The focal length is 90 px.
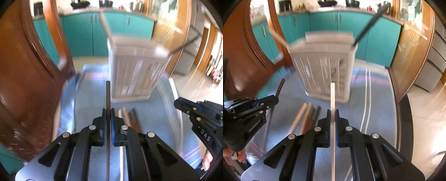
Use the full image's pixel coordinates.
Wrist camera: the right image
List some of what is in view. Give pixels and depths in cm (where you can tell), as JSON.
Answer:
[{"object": "dark chopstick", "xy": [280, 87]}, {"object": "white slotted utensil holder", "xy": [326, 66], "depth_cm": 17.6}, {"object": "white chopstick", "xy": [333, 94]}, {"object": "black utensil", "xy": [368, 26], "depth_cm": 8.6}, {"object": "blue tablecloth", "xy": [376, 100], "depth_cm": 23.0}]

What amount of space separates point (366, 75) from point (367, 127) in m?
0.19

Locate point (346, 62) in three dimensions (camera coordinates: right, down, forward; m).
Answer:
(0.025, -0.053, 0.155)

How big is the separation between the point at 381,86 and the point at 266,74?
0.39 m

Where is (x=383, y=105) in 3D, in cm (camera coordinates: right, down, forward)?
(14.3, 4.4, 21.6)

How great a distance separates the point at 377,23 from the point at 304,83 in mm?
1131

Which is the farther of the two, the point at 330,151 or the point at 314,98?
the point at 314,98

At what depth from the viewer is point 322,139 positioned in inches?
2.80

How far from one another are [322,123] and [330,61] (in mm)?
117

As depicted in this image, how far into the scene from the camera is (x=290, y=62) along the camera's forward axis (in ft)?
1.04

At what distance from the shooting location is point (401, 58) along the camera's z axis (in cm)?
73.3

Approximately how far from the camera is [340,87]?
21.5cm

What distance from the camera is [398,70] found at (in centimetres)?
81.7

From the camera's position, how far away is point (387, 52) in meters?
0.95

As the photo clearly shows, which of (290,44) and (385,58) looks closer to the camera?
(290,44)

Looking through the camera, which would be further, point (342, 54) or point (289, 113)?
point (289, 113)

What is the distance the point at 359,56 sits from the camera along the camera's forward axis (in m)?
1.16

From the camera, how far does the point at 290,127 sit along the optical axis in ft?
0.63
